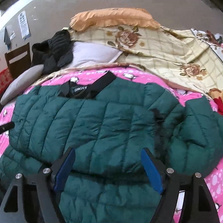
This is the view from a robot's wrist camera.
Input: If you measured from the camera, would the jacket seen at (x=88, y=120) or the floral cream quilt seen at (x=182, y=51) be closer?
Output: jacket
Input: Say whether pixel (x=152, y=121) is located less than 120 mm from the camera that shot this.
Output: No
Input: Which is closer to the camera if you compare pixel (x=104, y=100) and pixel (x=127, y=187)?
Output: pixel (x=127, y=187)
Input: How far away does pixel (x=101, y=33) sit from the point where this was shot? [mm] Just the number.
Output: 672
Input: Estimate the distance that separates the floral cream quilt seen at (x=182, y=51) and pixel (x=127, y=187). [mm] Just the number.
Output: 997
Input: does pixel (x=138, y=165) sit further than 70 mm away from the lens
Output: Yes
